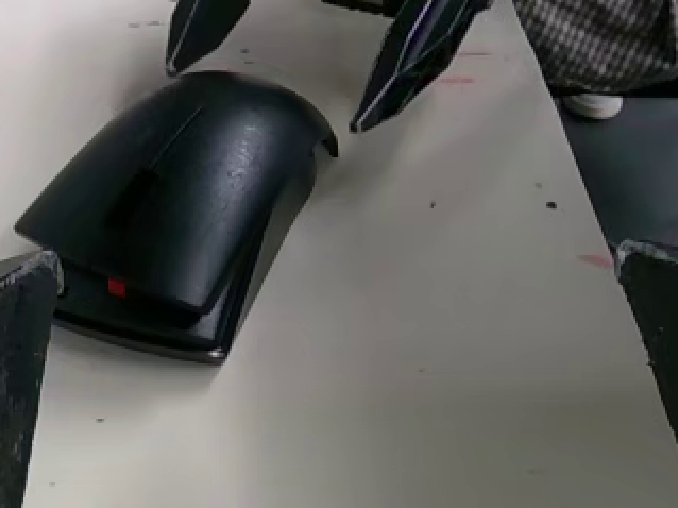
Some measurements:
Operator: Of point 168,143 and point 534,168, which is a longer way from the camera?
Robot: point 534,168
Operator: How much deeper does point 113,171 sit in the image than point 209,445?
Robot: 3.3cm
Operator: What's the range from the camera to point 347,334?
Robot: 21.9cm
Operator: Where along the depth axis is point 532,239, counting from the camera?
Robot: 25.2cm
Operator: Say the depth of point 396,52.
Robot: 25.7cm
Operator: Please give distance of point 113,171 from point 532,239.
Robot: 12.2cm
